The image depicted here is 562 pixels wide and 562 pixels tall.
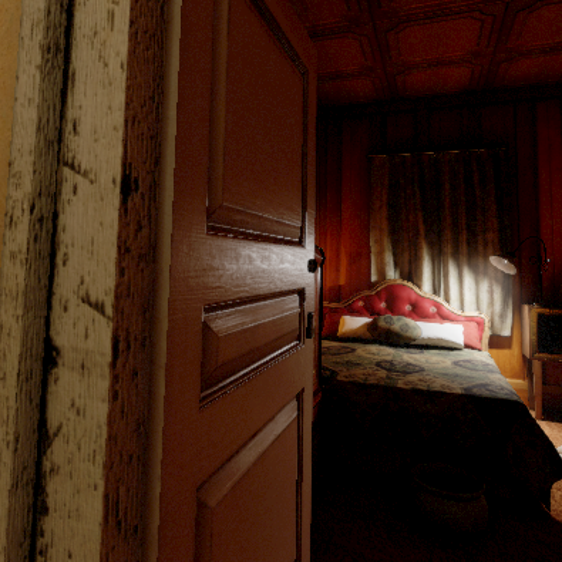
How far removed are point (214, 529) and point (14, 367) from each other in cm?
59

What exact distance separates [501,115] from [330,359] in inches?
114

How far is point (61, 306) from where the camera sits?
0.76 m

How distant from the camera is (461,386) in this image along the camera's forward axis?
114 inches

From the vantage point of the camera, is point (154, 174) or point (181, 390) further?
point (181, 390)

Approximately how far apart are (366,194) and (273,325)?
144 inches

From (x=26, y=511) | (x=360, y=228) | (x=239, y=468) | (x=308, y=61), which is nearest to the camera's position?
(x=26, y=511)

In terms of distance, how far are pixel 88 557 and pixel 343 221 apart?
4361 millimetres

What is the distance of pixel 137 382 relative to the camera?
0.81 meters

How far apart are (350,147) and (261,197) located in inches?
151

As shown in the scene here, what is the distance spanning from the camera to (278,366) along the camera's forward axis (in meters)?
1.47

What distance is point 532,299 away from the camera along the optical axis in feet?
14.4

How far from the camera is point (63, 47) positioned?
745 mm

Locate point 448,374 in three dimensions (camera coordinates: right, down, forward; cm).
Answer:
(107, 58, 317)

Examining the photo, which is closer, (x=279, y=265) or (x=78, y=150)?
(x=78, y=150)

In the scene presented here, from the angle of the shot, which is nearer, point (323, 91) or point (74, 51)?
point (74, 51)

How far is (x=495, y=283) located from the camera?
14.3ft

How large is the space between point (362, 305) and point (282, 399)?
10.7 ft

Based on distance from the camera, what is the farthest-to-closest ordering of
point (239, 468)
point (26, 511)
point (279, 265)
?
point (279, 265) > point (239, 468) > point (26, 511)

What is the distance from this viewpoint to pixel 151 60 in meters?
0.77

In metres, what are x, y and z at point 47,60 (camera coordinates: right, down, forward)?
(-0.41, -0.39, 0.72)

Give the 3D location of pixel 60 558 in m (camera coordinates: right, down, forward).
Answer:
(-0.36, 0.44, 0.77)

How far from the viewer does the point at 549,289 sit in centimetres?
435
